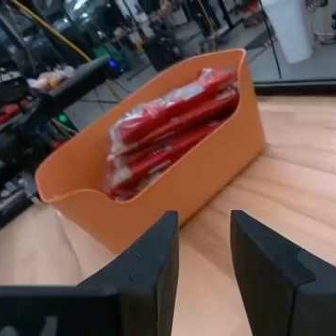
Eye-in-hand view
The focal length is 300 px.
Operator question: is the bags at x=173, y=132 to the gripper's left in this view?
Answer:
Yes.
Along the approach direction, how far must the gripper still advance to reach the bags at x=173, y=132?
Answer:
Approx. 9.6 inches.
